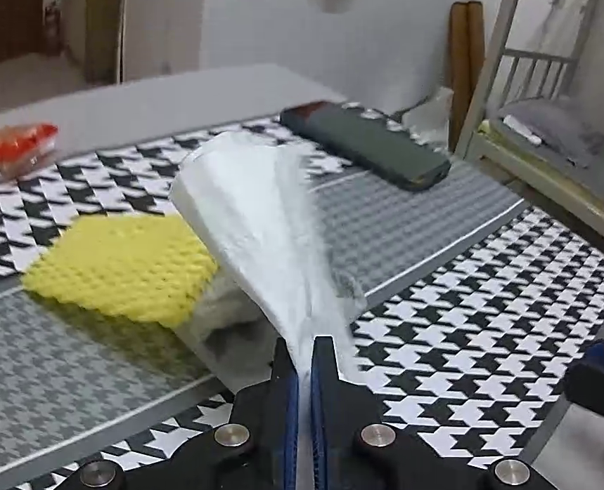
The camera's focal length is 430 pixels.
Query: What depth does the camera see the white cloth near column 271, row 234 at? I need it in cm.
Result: 12.0 centimetres
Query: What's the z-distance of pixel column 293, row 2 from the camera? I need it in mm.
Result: 1345 millimetres
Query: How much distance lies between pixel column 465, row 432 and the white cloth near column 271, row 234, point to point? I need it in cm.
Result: 14.5 centimetres
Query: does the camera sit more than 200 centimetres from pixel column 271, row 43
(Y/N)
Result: N
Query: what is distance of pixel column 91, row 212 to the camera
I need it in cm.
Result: 27.4 centimetres
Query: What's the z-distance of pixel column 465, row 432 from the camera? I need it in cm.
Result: 18.7 centimetres
